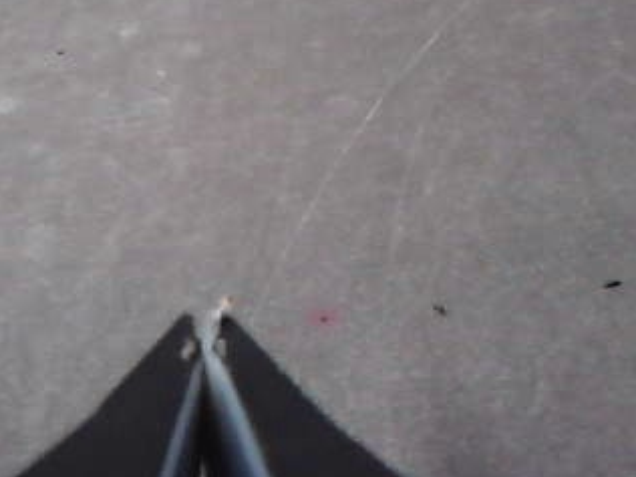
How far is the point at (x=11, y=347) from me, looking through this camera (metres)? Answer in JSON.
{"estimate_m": 0.311}
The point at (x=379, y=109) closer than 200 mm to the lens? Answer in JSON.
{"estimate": false}
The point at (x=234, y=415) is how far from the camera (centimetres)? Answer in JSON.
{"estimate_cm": 9.9}
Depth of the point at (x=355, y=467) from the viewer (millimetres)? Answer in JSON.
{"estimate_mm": 90}
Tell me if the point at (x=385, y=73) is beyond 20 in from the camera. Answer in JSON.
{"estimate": false}
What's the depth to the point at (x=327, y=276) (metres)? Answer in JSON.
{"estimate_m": 0.316}
